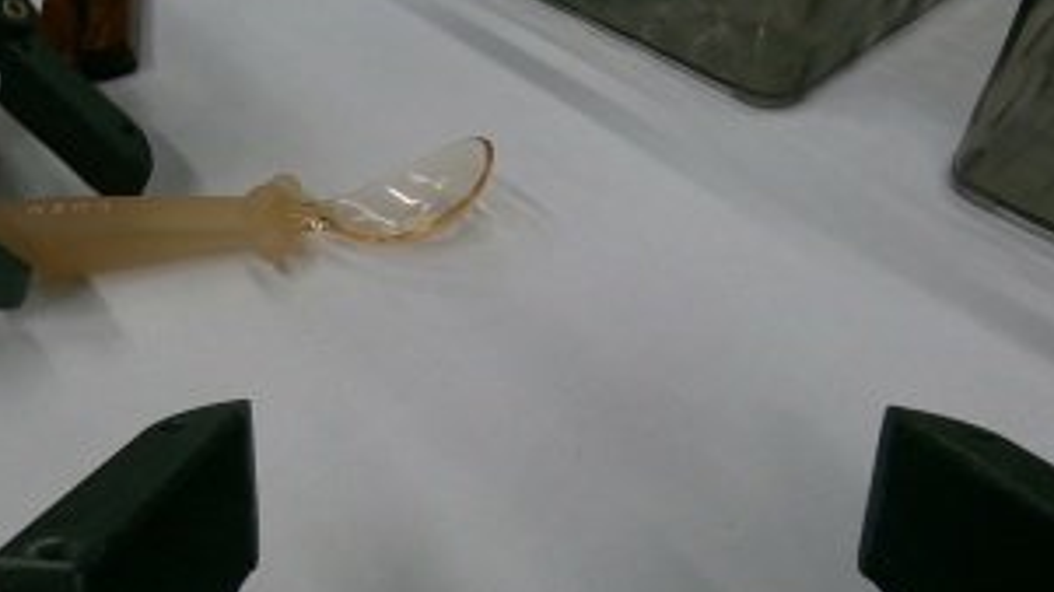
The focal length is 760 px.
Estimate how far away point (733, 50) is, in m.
0.19
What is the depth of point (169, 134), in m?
0.22
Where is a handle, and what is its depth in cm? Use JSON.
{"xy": [78, 236], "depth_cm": 18.1}
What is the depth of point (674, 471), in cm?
14.0
